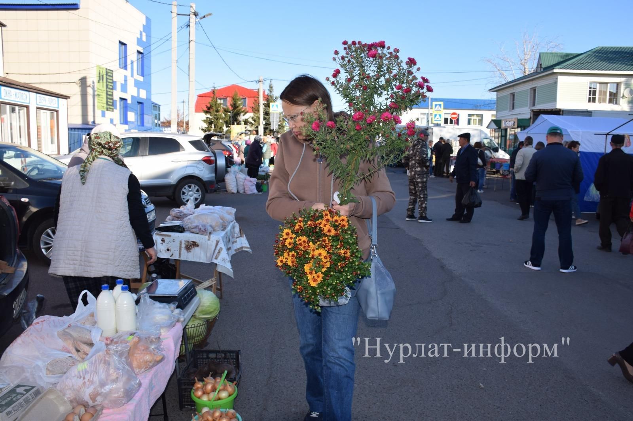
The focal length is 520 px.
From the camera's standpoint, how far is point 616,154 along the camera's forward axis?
9.02m

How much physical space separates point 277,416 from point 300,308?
3.52 ft

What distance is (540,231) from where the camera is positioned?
755 centimetres

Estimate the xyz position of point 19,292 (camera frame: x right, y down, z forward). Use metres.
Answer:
(-2.44, 0.67, 4.25)

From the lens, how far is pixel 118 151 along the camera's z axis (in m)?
3.90

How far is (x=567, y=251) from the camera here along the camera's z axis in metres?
7.57

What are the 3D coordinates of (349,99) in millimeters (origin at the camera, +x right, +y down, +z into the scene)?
(179, -612, 2850)

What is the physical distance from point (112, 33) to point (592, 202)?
105 feet

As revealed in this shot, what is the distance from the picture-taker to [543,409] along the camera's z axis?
373cm

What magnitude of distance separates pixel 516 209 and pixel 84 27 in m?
27.6

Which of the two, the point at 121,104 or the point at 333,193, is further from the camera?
the point at 121,104

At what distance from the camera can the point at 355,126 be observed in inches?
106

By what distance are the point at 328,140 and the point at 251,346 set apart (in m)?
2.74

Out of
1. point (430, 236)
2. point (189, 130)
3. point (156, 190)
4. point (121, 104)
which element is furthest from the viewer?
point (121, 104)

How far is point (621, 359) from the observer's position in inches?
167

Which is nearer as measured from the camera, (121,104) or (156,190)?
(156,190)

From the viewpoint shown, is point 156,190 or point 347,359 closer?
point 347,359

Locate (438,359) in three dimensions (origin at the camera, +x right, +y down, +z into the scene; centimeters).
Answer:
(109, 133, 461)

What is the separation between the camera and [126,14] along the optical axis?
36656 mm

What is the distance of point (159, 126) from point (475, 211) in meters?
41.9

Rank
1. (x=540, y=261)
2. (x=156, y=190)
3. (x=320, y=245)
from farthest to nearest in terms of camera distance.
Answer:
(x=156, y=190) → (x=540, y=261) → (x=320, y=245)

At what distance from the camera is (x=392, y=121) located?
2.74m

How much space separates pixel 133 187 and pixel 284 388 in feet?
6.27
